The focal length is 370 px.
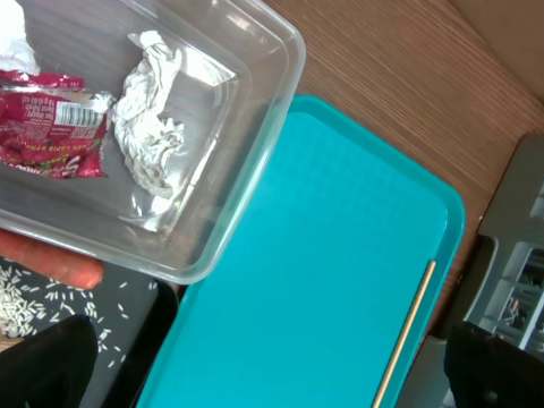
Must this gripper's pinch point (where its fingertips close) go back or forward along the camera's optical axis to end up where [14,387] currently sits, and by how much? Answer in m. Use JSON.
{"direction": "back", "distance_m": 0.029}

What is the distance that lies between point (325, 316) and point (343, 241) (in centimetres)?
8.5

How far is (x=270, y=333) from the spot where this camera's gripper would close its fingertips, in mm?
301

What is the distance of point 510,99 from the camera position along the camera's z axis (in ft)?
1.643

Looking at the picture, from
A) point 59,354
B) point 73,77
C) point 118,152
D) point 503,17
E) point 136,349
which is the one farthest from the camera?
point 503,17

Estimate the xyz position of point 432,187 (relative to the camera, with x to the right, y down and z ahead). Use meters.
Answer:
(0.194, -0.020, 0.444)

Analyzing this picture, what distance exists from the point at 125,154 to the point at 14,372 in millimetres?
240

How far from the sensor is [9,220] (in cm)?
19.2

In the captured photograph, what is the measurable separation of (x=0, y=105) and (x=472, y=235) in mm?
532

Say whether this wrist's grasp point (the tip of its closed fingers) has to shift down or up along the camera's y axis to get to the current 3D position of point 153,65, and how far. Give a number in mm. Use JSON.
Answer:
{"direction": "up", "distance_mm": 135}

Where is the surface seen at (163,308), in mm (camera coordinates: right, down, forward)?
(-96, 93, 326)

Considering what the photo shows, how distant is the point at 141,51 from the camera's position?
0.975ft

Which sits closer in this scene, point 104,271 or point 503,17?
point 104,271

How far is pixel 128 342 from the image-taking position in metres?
0.319

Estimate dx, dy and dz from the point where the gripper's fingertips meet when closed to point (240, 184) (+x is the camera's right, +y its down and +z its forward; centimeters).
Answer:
(-2.0, -4.7, 14.8)

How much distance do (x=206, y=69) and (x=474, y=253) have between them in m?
0.421

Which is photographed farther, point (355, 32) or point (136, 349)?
point (355, 32)

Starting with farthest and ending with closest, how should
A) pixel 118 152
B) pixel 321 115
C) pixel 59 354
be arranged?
pixel 321 115, pixel 118 152, pixel 59 354

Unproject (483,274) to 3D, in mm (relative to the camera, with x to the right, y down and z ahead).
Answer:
(270, 91, 467)

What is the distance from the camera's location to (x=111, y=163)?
0.972 ft

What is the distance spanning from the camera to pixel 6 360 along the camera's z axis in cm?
6.7

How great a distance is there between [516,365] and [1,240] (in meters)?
0.302

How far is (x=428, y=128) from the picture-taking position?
44.3 cm

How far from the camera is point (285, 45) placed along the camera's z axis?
25.1 centimetres

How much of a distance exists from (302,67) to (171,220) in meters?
0.171

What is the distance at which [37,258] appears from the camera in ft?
0.863

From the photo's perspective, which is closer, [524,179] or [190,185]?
[190,185]
